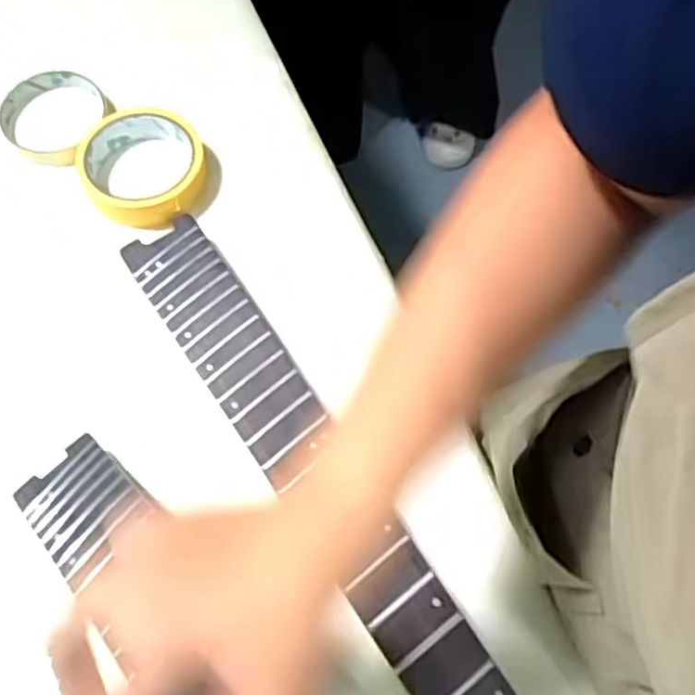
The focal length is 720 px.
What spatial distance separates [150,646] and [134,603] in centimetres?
1.7

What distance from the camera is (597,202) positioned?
291 millimetres

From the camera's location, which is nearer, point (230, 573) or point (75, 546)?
point (230, 573)

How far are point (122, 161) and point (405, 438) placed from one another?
373 mm

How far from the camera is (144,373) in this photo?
1.553 feet

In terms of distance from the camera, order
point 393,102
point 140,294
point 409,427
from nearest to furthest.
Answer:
point 409,427 → point 140,294 → point 393,102

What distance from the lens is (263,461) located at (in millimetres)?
425

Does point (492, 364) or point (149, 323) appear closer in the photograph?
point (492, 364)

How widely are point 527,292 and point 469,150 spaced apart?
1215mm

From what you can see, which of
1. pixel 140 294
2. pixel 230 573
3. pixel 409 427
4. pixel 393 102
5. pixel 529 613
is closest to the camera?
pixel 230 573

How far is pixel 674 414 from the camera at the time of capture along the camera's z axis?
0.20m

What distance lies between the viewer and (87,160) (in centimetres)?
52.5

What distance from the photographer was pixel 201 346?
0.46 meters

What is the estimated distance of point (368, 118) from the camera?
1.49m

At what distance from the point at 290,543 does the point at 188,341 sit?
22.1 cm

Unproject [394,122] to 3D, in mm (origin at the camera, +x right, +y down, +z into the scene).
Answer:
(96, -460, 1486)

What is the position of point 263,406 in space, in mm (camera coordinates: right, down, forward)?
(-51, 36, 439)

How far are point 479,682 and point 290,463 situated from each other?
0.504 feet

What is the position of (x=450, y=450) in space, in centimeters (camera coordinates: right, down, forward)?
(4.3, 4.3, 30.2)

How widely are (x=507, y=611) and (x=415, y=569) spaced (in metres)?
0.07

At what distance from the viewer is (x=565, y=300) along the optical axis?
304 millimetres

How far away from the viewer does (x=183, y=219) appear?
0.49 metres

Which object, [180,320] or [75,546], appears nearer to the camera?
[75,546]
